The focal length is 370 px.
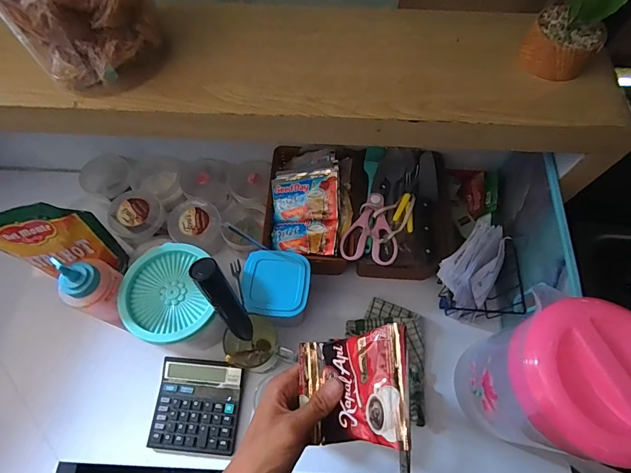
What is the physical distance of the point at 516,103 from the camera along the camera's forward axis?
1.446ft

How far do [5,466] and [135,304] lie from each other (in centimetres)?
42.2

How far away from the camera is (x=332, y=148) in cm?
62.6

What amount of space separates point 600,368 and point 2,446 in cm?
89.8

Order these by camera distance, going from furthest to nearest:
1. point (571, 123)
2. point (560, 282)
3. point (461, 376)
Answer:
1. point (461, 376)
2. point (560, 282)
3. point (571, 123)

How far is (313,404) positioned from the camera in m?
0.322

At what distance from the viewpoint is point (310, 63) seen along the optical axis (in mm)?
470

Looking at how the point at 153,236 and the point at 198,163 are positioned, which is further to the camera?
the point at 198,163

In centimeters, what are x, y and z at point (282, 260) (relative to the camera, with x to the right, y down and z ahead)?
(-5.0, 3.6, 56.1)

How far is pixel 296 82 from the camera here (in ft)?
1.510

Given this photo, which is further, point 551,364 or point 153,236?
point 153,236

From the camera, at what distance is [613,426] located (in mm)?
341

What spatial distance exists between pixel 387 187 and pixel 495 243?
0.188 m

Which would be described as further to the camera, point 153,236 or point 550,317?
point 153,236

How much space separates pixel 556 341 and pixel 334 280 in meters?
0.362

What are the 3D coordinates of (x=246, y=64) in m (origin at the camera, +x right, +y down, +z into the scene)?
(-0.089, -0.220, 0.474)

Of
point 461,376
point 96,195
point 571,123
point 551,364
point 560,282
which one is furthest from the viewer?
point 96,195

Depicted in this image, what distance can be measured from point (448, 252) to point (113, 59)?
508mm

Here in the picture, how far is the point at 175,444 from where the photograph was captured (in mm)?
550

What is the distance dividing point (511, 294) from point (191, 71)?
1.902ft

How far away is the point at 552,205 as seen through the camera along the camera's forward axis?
0.509m

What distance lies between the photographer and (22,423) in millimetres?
648

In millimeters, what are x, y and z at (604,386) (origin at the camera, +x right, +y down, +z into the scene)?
(277, 144, 355)
